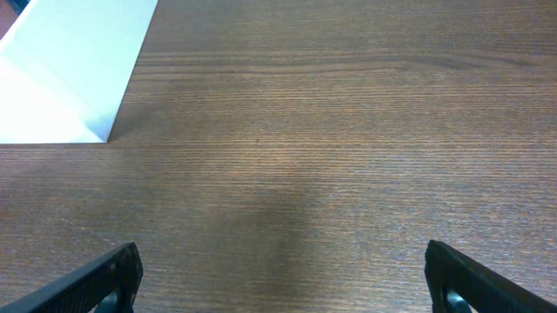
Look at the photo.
1. Measure the gap from the fingertips to the container seen at <70, 70>. No need to be exact. Say it as you would aloud.
one hundred eighty-eight millimetres
